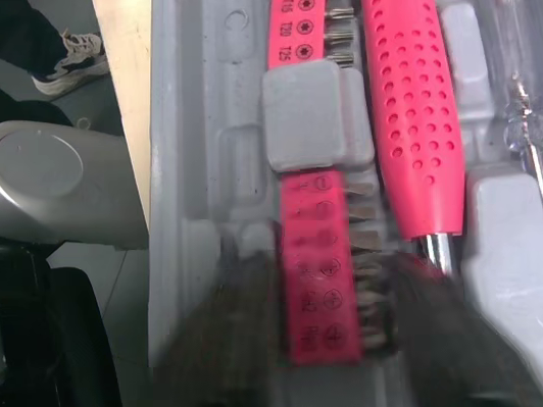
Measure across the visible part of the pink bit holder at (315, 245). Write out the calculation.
Real size ≈ 4.7 cm
Edges: (309, 172), (326, 362)
Apparent size = sqrt((326 - 309)^2 + (362 - 172)^2) = 191 px
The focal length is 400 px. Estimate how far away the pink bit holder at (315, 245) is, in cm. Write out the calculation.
Depth = focal length * real size / apparent size = 400 * 4.7 / 191 = 9.8 cm
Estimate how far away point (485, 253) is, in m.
0.094
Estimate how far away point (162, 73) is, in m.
0.110
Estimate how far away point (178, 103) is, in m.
0.108
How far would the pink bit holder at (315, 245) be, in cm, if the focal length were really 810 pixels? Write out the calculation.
Depth = focal length * real size / apparent size = 810 * 4.7 / 191 = 19.9 cm
